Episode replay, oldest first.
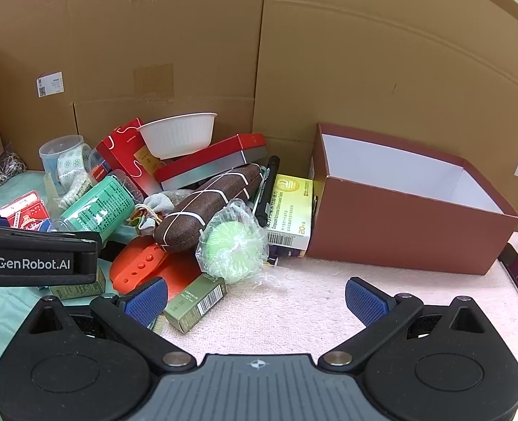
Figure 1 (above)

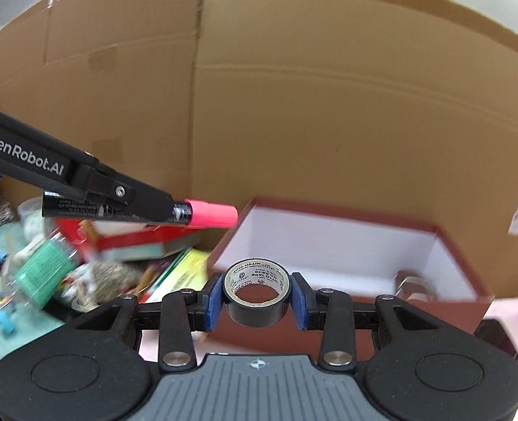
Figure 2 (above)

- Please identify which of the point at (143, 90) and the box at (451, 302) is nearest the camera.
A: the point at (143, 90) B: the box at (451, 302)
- B: the box at (451, 302)
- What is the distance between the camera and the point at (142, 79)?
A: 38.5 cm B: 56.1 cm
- A: 38.5 cm
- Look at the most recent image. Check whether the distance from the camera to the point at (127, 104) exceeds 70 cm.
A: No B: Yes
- A: No
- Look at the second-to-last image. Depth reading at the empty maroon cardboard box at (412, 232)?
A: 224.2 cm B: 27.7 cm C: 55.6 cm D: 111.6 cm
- B: 27.7 cm
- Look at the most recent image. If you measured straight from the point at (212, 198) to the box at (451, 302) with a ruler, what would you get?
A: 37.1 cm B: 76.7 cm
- A: 37.1 cm
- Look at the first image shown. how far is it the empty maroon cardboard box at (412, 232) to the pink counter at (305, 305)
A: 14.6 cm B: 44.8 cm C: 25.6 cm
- A: 14.6 cm
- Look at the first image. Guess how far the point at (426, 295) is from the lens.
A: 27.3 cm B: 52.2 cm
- A: 27.3 cm
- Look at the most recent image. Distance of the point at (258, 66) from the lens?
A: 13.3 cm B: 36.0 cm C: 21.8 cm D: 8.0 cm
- B: 36.0 cm
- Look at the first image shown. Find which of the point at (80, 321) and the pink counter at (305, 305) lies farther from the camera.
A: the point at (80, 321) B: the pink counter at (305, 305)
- B: the pink counter at (305, 305)
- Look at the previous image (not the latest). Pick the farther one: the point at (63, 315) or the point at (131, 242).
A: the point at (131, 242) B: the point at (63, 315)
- A: the point at (131, 242)
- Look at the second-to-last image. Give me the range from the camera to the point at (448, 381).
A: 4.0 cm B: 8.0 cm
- A: 4.0 cm
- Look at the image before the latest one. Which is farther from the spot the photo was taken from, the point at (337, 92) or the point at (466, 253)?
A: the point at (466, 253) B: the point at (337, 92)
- B: the point at (337, 92)
